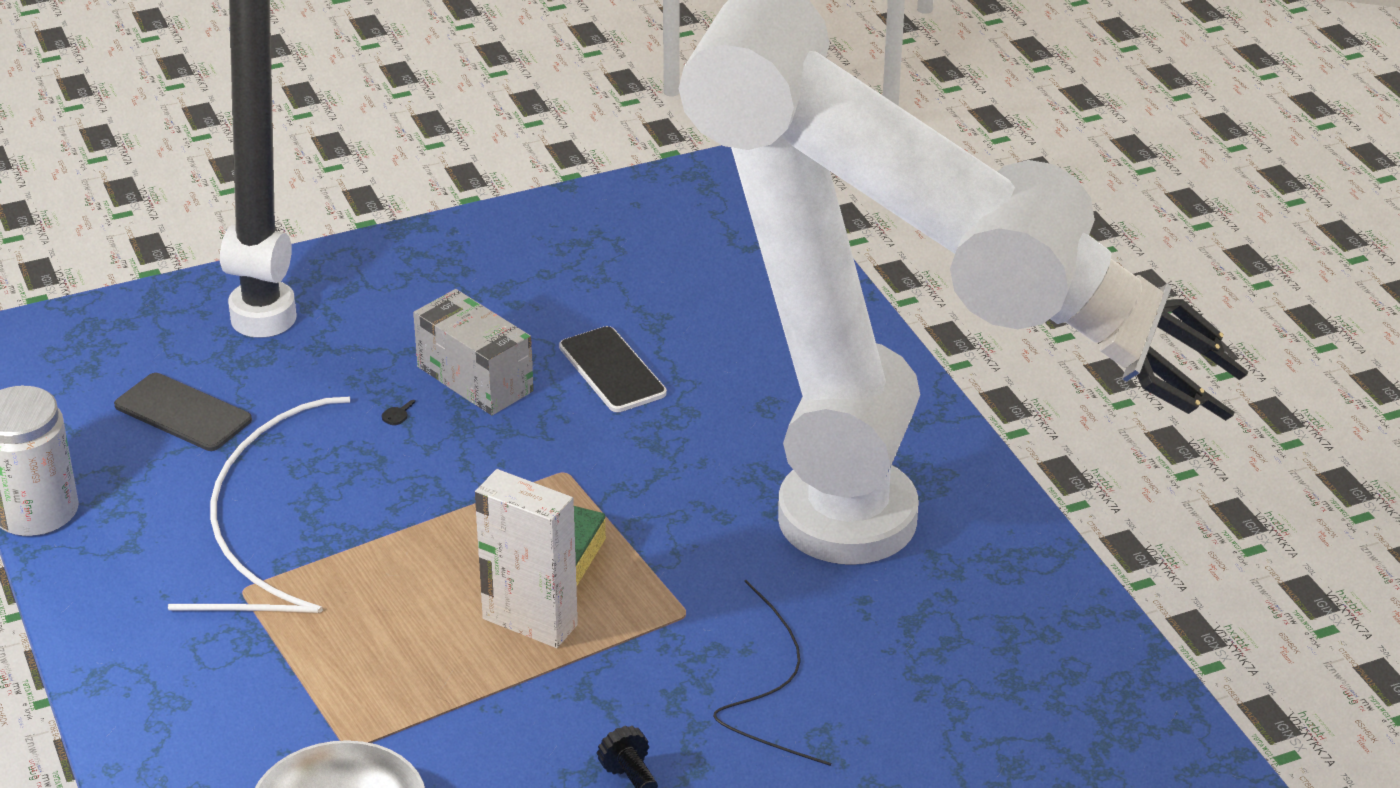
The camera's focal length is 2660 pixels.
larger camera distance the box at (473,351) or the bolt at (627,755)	The box.
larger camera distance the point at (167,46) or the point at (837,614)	The point at (167,46).
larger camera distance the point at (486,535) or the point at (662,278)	The point at (662,278).
